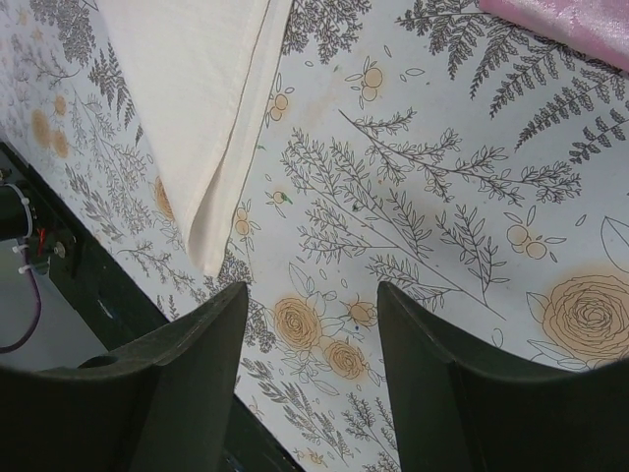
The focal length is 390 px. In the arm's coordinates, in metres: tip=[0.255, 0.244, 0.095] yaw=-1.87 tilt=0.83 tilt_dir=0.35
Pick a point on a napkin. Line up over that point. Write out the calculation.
Napkin: pixel (198, 59)
Where the gripper would land: (393, 245)
Error right in the picture ≈ -0.143 m
Error up in the picture ≈ 0.112 m
Picture right, in the arm's axes = (cos(yaw), sin(yaw)) = (cos(-1.87), sin(-1.87)) = (-0.295, -0.956)
Picture up, in the arm's axes = (-sin(yaw), cos(yaw)) = (0.956, -0.295)
Move = error right × picture right + error up × picture up = -0.143 × (-0.295, -0.956) + 0.112 × (0.956, -0.295) = (0.149, 0.104) m
New position = tip + move = (0.255, 0.244) + (0.149, 0.104) = (0.404, 0.348) m
Distance to move = √(0.149² + 0.104²) = 0.182 m
Lined up before moving (within 0.02 m)? 0.182 ≥ 0.02, so no
